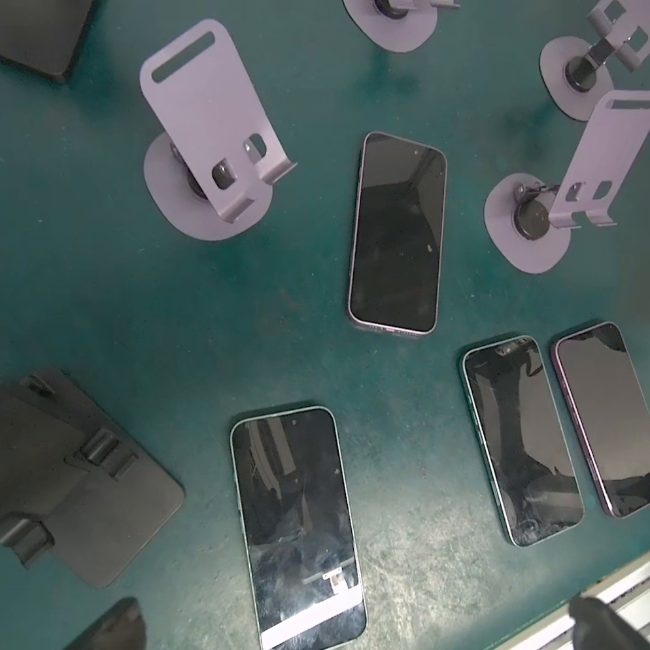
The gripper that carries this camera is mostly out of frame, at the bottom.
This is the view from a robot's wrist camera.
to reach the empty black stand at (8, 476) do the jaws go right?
No

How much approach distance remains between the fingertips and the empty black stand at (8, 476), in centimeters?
Approximately 9.2 centimetres

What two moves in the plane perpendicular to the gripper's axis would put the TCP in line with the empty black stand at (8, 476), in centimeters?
Left by 14.8 centimetres / down by 3.3 centimetres

